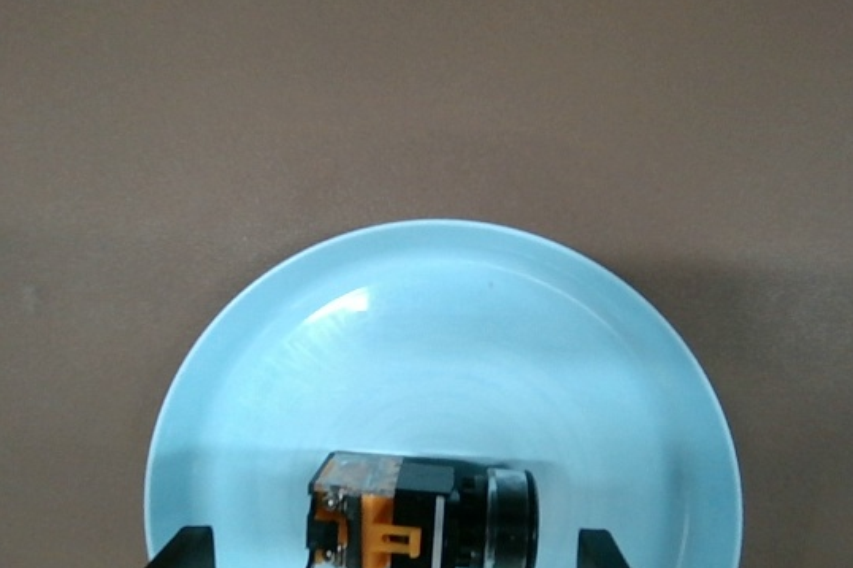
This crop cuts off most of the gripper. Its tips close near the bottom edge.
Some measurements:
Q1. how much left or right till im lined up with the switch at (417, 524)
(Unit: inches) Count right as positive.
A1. +0.2

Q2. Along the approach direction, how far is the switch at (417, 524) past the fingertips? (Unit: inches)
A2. 0.5

